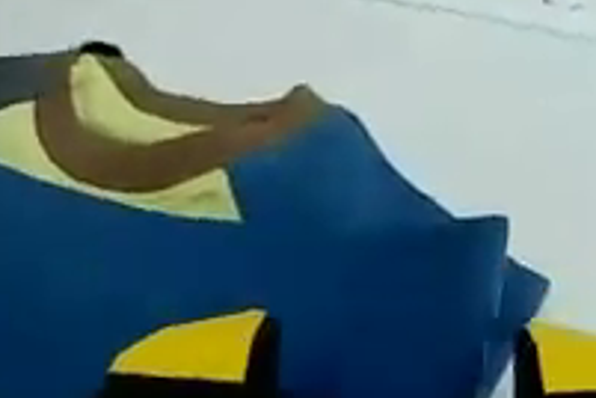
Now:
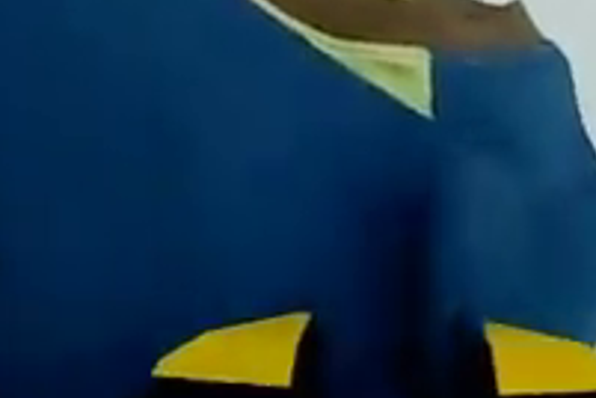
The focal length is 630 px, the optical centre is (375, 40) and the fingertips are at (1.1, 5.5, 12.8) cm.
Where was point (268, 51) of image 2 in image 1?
[107, 228]
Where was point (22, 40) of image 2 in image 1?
out of view
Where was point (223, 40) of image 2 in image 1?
[72, 233]
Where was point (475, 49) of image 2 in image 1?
[268, 147]
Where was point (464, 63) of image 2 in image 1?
[261, 164]
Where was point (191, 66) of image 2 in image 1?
[51, 266]
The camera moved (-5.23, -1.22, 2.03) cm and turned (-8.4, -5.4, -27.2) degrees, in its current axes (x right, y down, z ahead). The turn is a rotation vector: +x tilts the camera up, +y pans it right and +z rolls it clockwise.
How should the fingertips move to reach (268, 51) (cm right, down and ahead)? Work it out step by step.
In image 1: (107, 228)
Lens distortion: too large to triangulate
Depth ≈ 17.7 cm
Right of the camera = (x - centre x) * depth / focal length = (268 - 375) * 17.7 / 630 = -3.0 cm
Down from the camera = (y - centre y) * depth / focal length = (51 - 40) * 17.7 / 630 = 0.3 cm
From the fingertips = (right, down, depth) - fingertips = (-3.0, 0.3, 17.7) - (1.1, 5.5, 12.8) = (-4.1, -5.2, 4.9) cm
Between the fingers? no
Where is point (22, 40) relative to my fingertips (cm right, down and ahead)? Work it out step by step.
In image 1: out of view, so can't triangulate
Depth ≈ 15.7 cm
Right of the camera ≈ -9.9 cm
Down from the camera ≈ 0.0 cm
From the fingertips = (right, down, depth) - fingertips = (-9.9, 0.0, 15.7) - (1.1, 5.5, 12.8) = (-11.0, -5.5, 2.9) cm
Between the fingers? no
